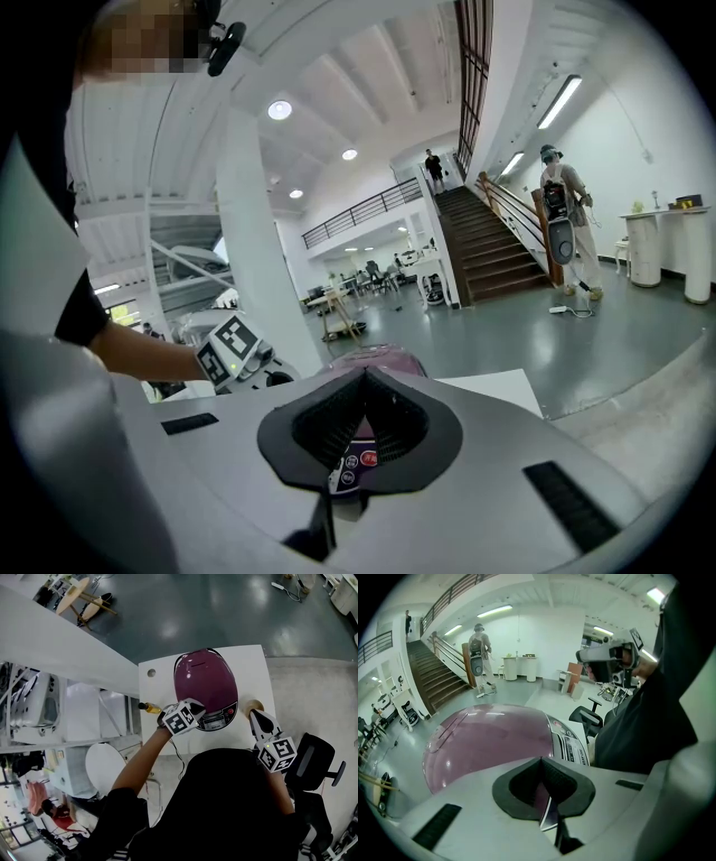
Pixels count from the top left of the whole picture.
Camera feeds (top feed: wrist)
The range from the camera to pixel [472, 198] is 4.068 metres.
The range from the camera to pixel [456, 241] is 2.011 metres.
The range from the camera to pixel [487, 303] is 1.980 metres.
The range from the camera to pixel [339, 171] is 6.581 metres.
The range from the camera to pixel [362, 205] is 6.617 metres.
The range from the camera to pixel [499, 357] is 1.039 metres.
